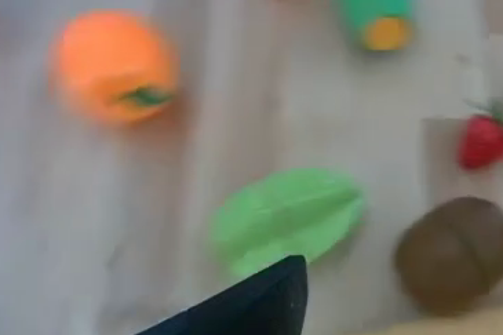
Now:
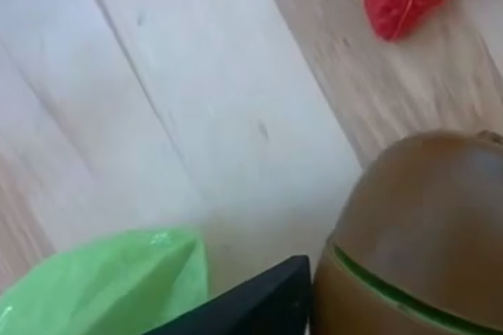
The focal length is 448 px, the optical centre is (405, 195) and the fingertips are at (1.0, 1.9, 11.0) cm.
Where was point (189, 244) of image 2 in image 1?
[352, 192]
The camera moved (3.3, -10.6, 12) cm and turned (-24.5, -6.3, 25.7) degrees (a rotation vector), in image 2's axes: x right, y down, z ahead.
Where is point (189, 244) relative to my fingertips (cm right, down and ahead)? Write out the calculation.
In image 1: (352, 192)
Lens distortion: small
Corrected for the turn = (352, 192) rotated by (24.5, 6.3, -25.7) degrees = (357, 10)
Disparity in y = 10 − 244 = -234 px
Pixels from centre = 10 − 195 = -185 px
Depth = (focal length × move down − pixels from centre × move ahead) ÷ disparity = (448 × (-10.6) − (-185) × 12) ÷ (-234) = (-4748.8 − (-2220)) ÷ (-234) = -2528.8 ÷ (-234) = 10.8 cm
Right of the camera = (x − centre x) × depth ÷ focal length = (189 − 405) × 10.8 ÷ 448 = -5.2 cm
Down from the camera = (y − centre y) × depth ÷ focal length = (244 − 195) × 10.8 ÷ 448 = 1.2 cm
From the fingertips = (right, down, depth) − fingertips = (-5.2, 1.2, 10.8) − (1.0, 1.9, 11.0) = (-6.2, -0.7, -0.2) cm
Between the fingers? no
